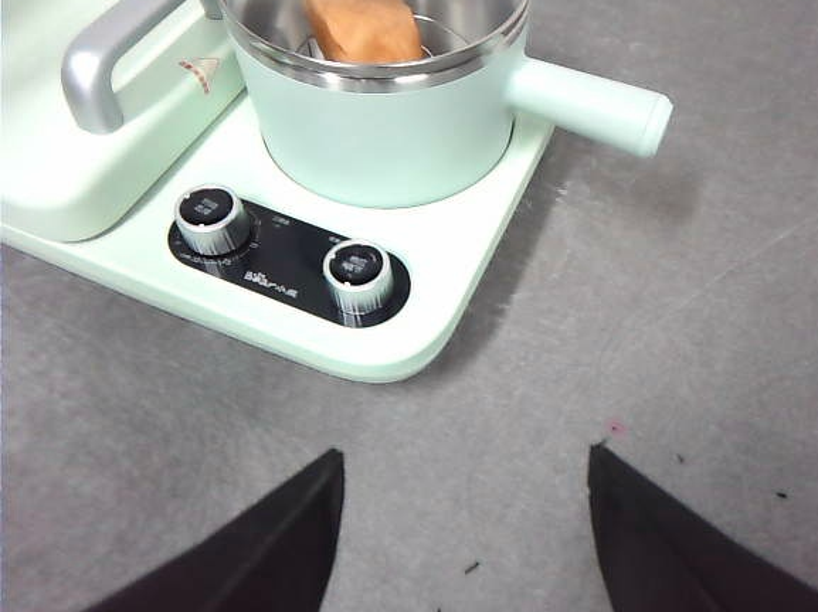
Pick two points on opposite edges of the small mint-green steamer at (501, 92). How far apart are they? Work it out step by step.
True span ≈ 20.5 cm
Endpoints: (250, 92), (655, 92)
Span in the image = 655 - 250 = 405 px
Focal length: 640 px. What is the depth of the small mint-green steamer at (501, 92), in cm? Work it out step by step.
Depth = focal length × true span / span in the image = 640 × 20.5 / 405 = 32.4 cm
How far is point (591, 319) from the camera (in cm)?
39.1
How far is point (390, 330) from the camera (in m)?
0.317
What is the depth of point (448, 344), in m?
0.378
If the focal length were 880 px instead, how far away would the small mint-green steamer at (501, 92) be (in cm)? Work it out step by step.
Depth = focal length × true span / span in the image = 880 × 20.5 / 405 = 44.5 cm
